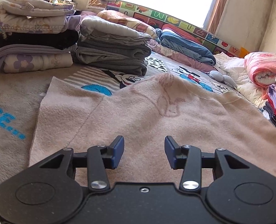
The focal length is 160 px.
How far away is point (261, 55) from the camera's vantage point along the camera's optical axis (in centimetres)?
89.0

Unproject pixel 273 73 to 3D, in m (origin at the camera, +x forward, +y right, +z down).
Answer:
(0.734, 0.928, -0.253)

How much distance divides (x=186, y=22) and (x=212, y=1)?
529 mm

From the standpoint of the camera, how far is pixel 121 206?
51mm

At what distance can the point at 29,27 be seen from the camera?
25.2cm

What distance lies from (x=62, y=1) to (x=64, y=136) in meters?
1.65

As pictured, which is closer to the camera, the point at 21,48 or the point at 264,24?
the point at 21,48

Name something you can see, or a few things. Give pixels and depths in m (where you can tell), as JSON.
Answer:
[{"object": "pink garment", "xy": [165, 119], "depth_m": 0.294}, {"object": "bed", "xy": [2, 86]}]

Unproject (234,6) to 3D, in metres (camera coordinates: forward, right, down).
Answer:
(1.298, 1.174, -1.293)

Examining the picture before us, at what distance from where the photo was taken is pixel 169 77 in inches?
15.55

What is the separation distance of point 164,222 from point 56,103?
226 millimetres

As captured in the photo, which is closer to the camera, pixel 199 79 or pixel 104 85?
pixel 104 85

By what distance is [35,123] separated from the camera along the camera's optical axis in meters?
0.19

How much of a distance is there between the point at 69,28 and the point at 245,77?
1410 millimetres

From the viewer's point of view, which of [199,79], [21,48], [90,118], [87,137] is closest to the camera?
[87,137]

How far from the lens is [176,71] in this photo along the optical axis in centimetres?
79.4

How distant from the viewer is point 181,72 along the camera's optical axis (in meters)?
0.79

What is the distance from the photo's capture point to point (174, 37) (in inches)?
46.88
